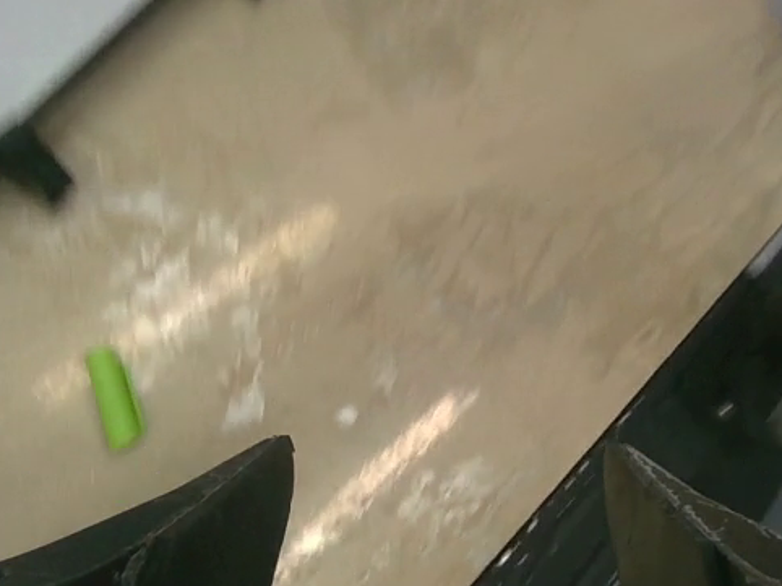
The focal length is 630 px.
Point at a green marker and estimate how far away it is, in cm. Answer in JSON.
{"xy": [109, 377], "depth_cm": 27.0}
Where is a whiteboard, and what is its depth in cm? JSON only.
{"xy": [34, 15], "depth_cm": 24.6}
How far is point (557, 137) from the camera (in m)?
0.44
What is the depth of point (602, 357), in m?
0.41
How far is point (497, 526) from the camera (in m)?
0.35
